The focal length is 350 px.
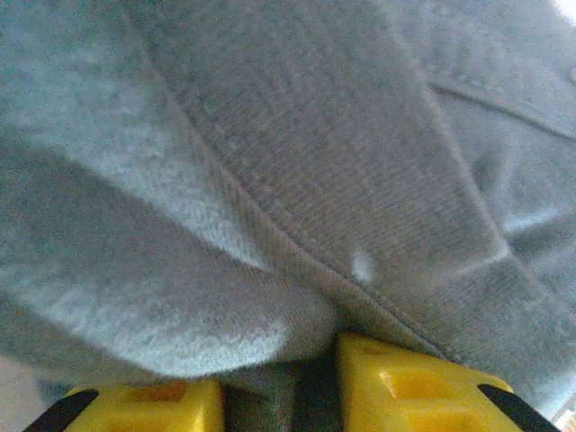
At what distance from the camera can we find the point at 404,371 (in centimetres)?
7.0

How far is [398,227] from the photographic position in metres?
0.07

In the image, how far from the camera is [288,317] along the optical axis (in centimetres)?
6.8

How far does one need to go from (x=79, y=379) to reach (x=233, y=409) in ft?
0.10

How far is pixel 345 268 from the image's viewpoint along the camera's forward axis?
2.79 inches

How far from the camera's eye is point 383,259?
72mm

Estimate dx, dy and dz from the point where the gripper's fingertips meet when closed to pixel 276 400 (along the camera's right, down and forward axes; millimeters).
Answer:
(-2, 2, -22)

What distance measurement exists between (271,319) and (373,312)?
0.02 meters

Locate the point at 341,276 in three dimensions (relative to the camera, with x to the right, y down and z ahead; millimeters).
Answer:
(12, 12, 71)

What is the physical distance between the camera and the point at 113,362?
0.06 metres

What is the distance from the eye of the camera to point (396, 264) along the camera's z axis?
0.07 metres

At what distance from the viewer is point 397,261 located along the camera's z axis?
0.240 feet

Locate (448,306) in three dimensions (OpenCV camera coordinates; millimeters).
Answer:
(37, 20, 79)

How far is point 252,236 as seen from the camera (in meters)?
0.07

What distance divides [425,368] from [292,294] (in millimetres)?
31

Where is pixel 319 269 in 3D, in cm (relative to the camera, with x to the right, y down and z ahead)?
(0.7, 1.0, 7.0)

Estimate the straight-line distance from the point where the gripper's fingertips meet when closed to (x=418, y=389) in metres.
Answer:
0.03

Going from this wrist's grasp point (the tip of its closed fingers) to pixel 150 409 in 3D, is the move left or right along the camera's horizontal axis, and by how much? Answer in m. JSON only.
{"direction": "left", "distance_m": 0.023}

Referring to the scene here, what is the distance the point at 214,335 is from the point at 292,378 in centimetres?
2.4

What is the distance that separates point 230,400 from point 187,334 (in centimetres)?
2.6

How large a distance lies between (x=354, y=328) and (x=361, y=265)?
19mm
